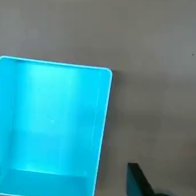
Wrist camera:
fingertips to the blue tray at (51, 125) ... 427 millimeters
